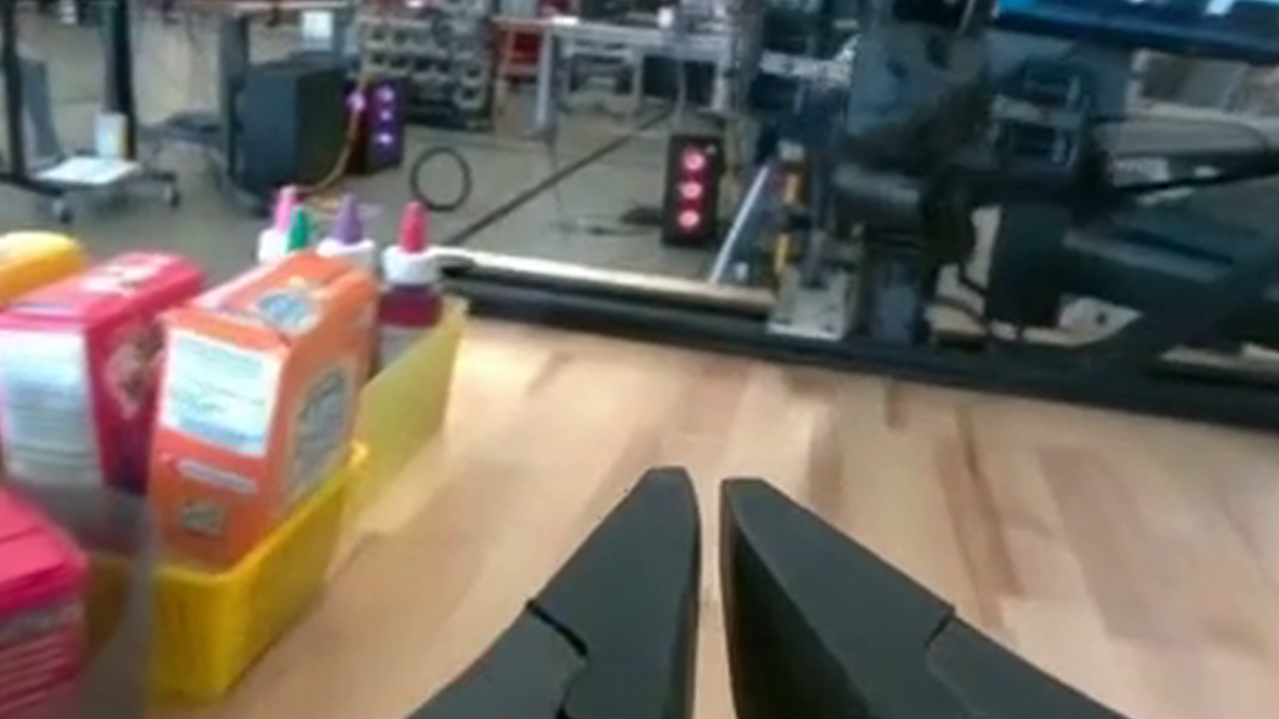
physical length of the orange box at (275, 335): 9.3 cm
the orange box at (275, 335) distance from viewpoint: 30.5 cm
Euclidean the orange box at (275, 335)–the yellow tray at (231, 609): 7.9 cm
